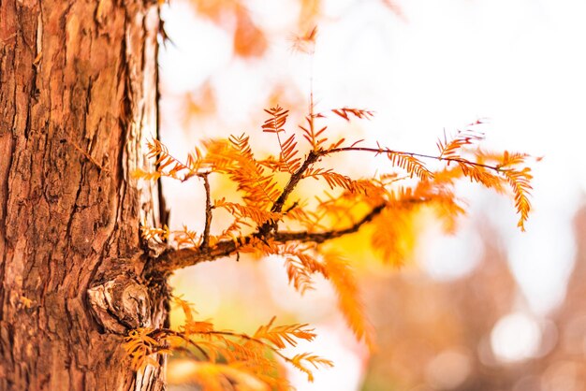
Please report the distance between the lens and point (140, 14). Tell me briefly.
Looks like 88 centimetres.

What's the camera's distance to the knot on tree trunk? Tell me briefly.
Somewhere near 76 centimetres.

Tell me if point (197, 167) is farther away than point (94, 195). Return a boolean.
False

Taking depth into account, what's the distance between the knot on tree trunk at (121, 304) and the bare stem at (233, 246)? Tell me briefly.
12 centimetres or so.

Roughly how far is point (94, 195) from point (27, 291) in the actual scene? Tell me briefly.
Approximately 11 centimetres.

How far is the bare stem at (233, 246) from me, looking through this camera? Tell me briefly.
I'd estimate 79 centimetres.

